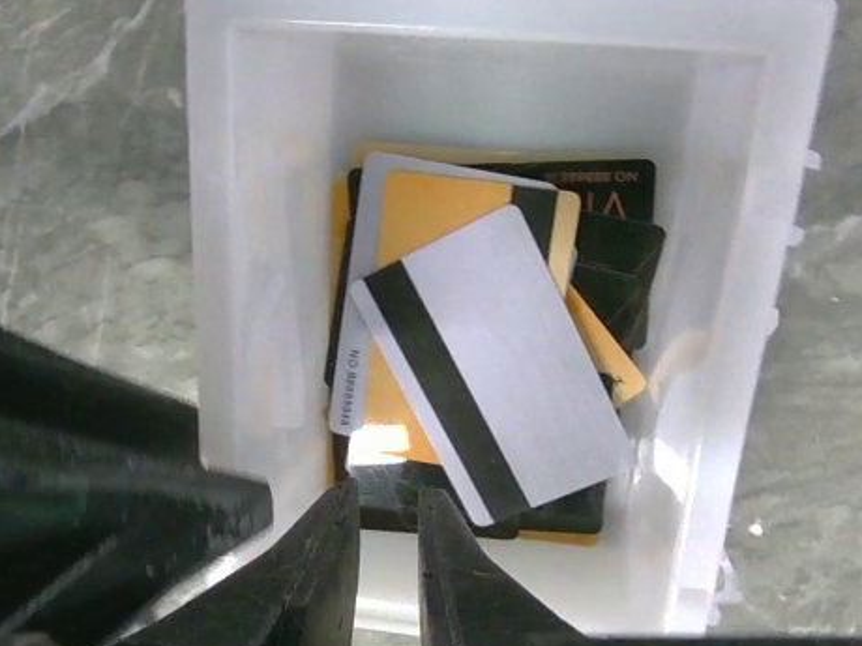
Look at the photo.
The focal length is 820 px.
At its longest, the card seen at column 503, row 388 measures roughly 8.1 centimeters.
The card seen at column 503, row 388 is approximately 5.1 centimeters in width.
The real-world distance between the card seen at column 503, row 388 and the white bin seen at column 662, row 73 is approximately 9.5 centimeters.
